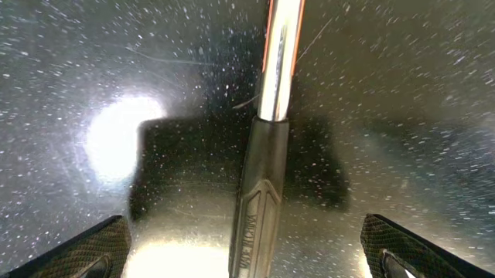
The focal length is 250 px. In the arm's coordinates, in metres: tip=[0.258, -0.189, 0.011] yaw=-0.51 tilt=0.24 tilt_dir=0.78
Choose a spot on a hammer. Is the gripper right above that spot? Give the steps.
Hammer: pixel (261, 167)
Going straight down, the gripper lands at: (246, 219)
Offset right in the image ≈ 0.004 m
Offset up in the image ≈ 0.024 m
Image right, in the arm's axes = (cos(yaw), sin(yaw)) = (cos(-0.51), sin(-0.51)) = (0.873, -0.488)
Image up, in the arm's axes = (-sin(yaw), cos(yaw)) = (0.488, 0.873)
Move = offset right × image right + offset up × image up = 0.004 × (0.873, -0.488) + 0.024 × (0.488, 0.873) = (0.015, 0.019) m
Goal = tip + move = (0.258, -0.189) + (0.015, 0.019) = (0.273, -0.170) m
Length of the move = √(0.015² + 0.019²) = 0.024 m
Lined up (within 0.02 m)? 0.024 ≥ 0.02, so no
